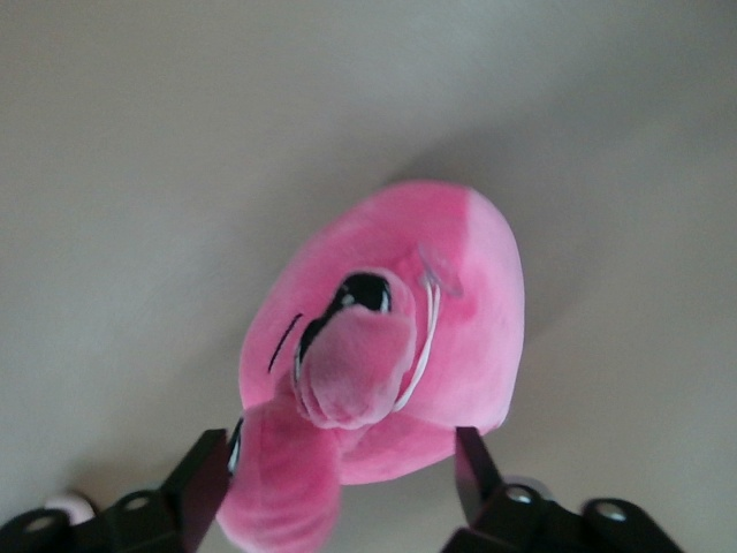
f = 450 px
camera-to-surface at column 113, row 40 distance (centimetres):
27.9
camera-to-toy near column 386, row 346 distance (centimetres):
15.8
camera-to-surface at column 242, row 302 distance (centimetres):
34.0
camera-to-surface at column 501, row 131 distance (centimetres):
27.9
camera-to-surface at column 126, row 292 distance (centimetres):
34.5
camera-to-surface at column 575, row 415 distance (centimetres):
35.1
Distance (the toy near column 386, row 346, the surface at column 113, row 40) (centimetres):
27.1
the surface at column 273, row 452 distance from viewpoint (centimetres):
16.9
